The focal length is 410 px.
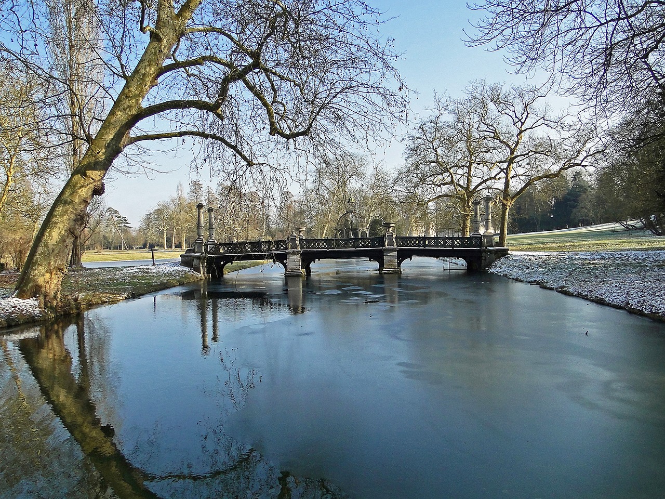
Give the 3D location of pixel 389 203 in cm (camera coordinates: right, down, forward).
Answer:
(465, -376, 3378)

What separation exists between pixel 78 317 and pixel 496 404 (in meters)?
11.8

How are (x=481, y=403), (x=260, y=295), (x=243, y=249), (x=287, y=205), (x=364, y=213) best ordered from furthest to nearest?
(x=364, y=213) → (x=243, y=249) → (x=260, y=295) → (x=287, y=205) → (x=481, y=403)

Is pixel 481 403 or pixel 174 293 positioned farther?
pixel 174 293

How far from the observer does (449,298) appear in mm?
15109

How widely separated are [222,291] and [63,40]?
1151 cm

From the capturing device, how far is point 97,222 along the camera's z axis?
107 feet

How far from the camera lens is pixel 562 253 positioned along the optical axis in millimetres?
29453

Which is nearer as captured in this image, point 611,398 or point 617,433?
point 617,433

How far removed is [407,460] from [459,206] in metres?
33.6

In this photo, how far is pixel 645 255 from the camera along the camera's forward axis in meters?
21.4

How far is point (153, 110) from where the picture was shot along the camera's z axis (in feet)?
36.8

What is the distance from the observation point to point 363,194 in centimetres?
5756

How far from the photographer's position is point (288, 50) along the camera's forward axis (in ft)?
32.2

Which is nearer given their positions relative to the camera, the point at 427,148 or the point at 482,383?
the point at 482,383

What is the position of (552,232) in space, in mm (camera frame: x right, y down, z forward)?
(33416, -2570, 62906)

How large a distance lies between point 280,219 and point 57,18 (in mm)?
8299

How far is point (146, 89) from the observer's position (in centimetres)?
1127

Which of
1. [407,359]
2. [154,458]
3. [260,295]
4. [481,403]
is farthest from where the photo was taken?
[260,295]

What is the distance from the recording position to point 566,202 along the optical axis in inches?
2761

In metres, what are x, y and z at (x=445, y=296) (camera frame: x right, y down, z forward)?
(4.31, 1.77, 15.77)

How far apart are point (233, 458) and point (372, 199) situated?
44863mm

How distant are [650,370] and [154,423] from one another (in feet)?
23.2
